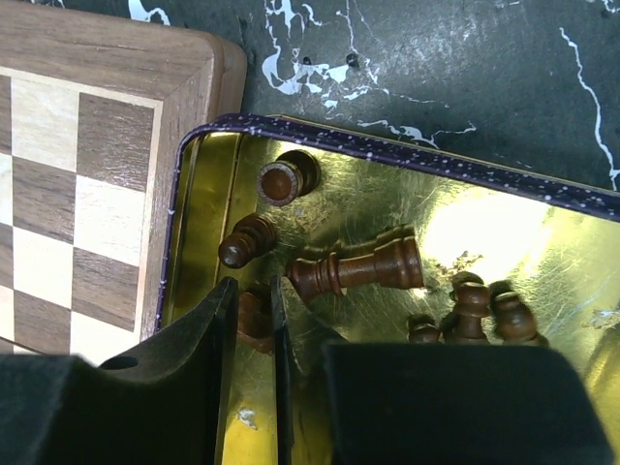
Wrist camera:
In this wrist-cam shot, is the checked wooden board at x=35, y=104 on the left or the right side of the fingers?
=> left
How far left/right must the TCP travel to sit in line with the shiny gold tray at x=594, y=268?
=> 4.5in to the right
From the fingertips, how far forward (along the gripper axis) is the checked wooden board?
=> 2.3in
